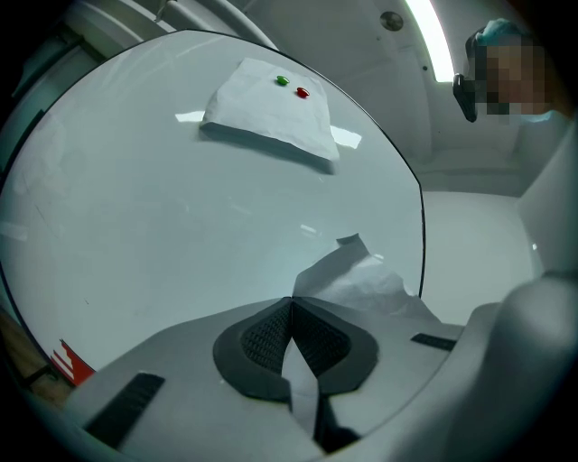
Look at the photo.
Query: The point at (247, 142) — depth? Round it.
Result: Close to 15cm.
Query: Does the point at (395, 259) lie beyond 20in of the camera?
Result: No
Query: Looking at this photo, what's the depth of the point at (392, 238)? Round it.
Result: Looks like 25cm.
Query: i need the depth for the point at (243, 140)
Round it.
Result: Maybe 15cm.
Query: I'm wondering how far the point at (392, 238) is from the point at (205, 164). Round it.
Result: It comes to 35cm.
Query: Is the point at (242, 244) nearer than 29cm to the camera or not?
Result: Yes
